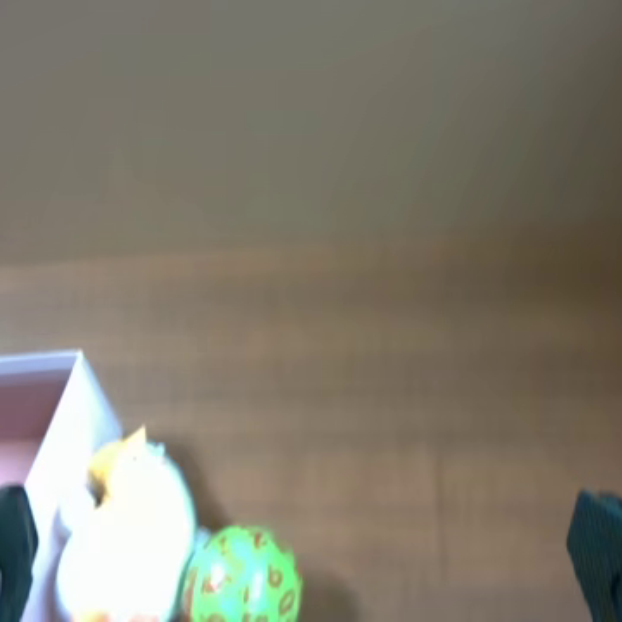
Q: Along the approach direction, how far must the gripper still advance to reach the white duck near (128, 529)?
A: 0.161 m
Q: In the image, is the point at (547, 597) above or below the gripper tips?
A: below
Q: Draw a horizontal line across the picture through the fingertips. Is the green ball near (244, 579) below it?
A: yes
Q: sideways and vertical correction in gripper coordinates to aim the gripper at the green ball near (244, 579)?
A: left by 0.037 m, then down by 0.172 m
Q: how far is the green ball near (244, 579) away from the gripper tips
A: 0.218 m
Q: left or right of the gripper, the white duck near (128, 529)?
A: left
